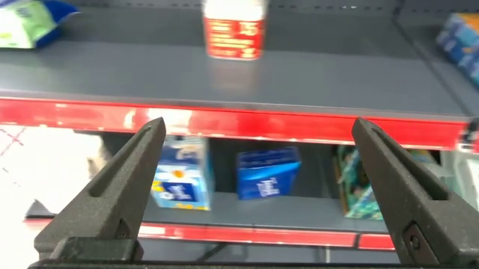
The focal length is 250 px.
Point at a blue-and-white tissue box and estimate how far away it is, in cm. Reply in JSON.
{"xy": [183, 181], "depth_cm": 56.9}
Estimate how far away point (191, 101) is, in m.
0.33
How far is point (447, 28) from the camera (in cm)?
41.5
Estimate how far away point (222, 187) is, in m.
0.72
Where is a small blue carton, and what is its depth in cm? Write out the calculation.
Location: (268, 167)
Endpoints: (238, 176), (297, 169)
Apparent size = sqrt((297 - 238)^2 + (176 - 169)^2) = 59 px
Physical size ≈ 14.6 cm
Depth = focal length * physical size / apparent size = 250 * 14.6 / 59 = 61.9 cm
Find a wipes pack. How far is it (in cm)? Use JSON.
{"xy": [32, 18], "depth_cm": 39.7}
